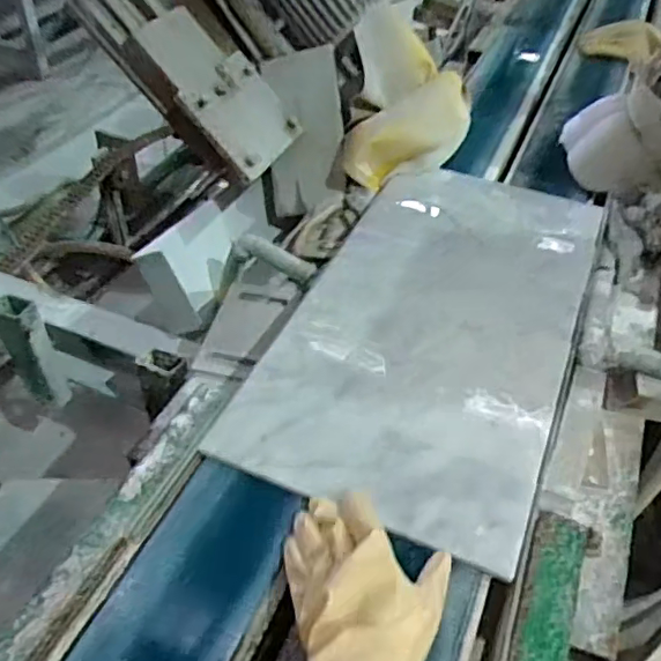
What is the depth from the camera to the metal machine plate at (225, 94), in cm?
92.0
